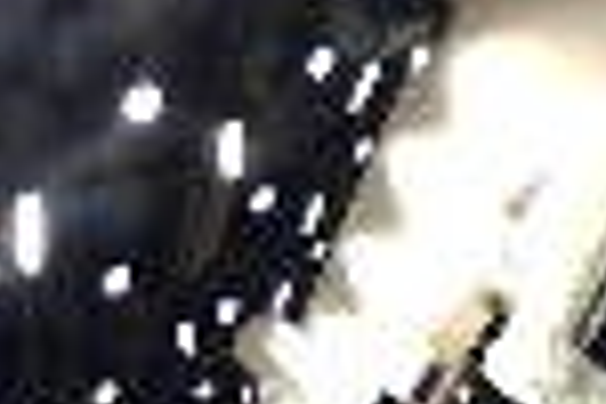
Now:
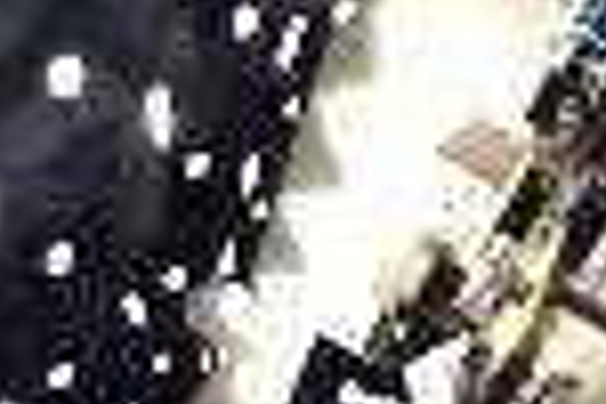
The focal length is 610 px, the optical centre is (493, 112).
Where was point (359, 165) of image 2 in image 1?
[422, 213]
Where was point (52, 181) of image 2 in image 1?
[111, 203]
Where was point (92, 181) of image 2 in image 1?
[154, 207]
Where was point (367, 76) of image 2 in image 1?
[437, 126]
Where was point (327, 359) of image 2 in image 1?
out of view
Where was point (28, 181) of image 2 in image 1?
[88, 202]
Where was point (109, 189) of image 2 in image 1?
[171, 217]
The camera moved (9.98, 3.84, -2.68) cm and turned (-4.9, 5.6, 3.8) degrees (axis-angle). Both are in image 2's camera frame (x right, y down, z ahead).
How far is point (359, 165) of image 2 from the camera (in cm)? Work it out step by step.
Match in image 1: (422, 213)
Lens distortion: small
Without the rotation = (422, 213) rotated by (4.9, -5.6, -3.8) degrees = (367, 168)
Parallax in x = 367 - 359 = 8 px, too small to triangulate
Depth by eye ≈ 705.2 cm
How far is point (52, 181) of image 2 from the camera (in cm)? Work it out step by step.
Match in image 1: (111, 203)
Lens distortion: too large to triangulate
Depth by eye ≈ 404.9 cm
